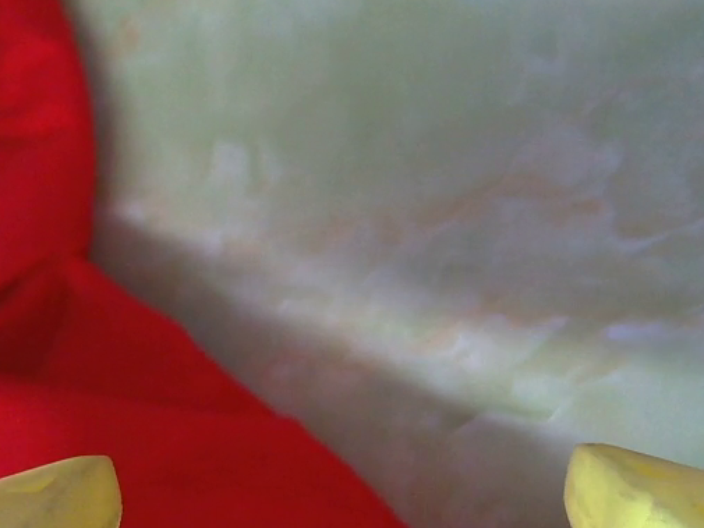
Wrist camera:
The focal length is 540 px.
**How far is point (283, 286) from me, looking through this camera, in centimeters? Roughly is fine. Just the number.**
17

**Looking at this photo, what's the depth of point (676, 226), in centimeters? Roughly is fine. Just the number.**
14

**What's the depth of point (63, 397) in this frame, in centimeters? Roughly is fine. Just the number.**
15

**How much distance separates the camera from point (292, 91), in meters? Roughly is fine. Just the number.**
0.16

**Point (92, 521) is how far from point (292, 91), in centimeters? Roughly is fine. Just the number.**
12

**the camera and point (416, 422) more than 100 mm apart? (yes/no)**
Yes.

